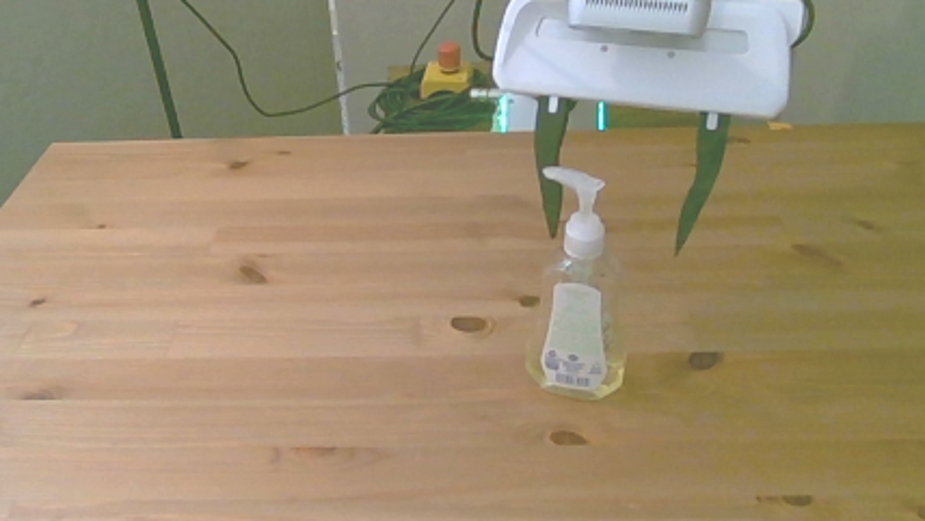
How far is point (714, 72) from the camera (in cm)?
56.1
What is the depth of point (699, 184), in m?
0.574
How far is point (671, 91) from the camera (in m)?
0.569
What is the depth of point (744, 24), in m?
0.555
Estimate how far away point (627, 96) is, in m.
0.579
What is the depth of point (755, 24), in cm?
55.3
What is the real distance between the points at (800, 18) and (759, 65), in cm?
4.4
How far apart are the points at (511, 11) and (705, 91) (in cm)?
14.3
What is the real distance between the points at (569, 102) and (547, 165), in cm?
4.7
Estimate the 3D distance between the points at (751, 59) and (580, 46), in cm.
11.2
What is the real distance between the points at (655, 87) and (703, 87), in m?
0.031
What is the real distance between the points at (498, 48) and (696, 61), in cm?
13.5
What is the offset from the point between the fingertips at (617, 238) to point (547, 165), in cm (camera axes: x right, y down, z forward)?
-4.9, -5.2, 0.1
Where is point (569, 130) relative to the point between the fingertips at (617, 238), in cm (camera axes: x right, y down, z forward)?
-3.5, -7.7, -0.5
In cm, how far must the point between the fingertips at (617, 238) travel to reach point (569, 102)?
10.2
